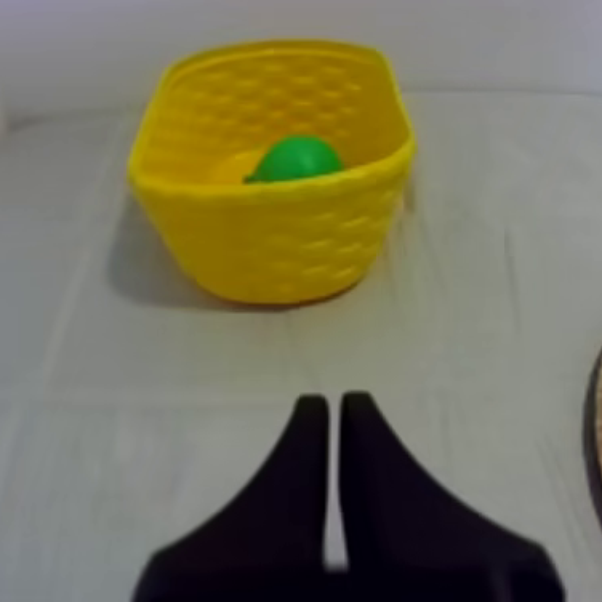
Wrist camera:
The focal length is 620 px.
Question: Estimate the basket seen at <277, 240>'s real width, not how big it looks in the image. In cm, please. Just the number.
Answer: 18.2

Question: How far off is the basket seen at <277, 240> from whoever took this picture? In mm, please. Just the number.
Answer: 395

